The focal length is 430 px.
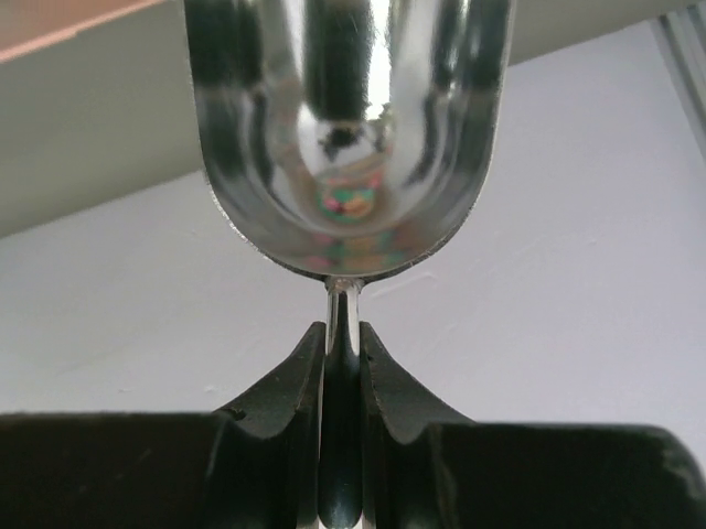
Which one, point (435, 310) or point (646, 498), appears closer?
point (646, 498)

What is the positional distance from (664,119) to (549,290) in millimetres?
192

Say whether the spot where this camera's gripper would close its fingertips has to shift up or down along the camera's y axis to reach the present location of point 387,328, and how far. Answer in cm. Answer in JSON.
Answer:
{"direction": "down", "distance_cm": 3.4}

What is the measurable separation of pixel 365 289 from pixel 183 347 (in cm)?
16.9

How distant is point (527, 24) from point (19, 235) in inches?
17.29

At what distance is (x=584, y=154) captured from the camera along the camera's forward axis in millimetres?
392

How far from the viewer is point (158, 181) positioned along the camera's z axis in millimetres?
326

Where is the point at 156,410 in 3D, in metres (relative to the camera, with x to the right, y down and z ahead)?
(-0.173, 0.126, 0.378)

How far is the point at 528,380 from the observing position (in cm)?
38.6

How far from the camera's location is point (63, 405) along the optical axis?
0.377m

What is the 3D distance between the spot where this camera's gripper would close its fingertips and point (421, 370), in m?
0.254

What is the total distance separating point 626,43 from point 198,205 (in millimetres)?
417

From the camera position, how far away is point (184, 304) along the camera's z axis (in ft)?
1.247

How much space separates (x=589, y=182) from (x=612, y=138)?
0.047 m

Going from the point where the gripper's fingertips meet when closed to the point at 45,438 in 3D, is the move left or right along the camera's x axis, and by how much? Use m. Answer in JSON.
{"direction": "left", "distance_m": 0.020}

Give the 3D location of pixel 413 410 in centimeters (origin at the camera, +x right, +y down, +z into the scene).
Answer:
(1.1, 2.5, 7.5)

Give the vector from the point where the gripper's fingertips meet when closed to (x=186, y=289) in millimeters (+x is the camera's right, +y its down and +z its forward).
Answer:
(-143, -1, 231)

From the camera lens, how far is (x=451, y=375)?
0.384 meters

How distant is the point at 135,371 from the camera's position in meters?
0.379

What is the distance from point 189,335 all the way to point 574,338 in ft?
1.129

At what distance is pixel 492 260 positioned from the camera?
0.388m

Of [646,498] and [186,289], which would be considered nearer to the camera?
[646,498]

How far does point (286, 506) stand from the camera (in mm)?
61

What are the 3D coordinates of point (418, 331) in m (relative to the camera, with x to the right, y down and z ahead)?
(0.058, 0.056, 0.385)
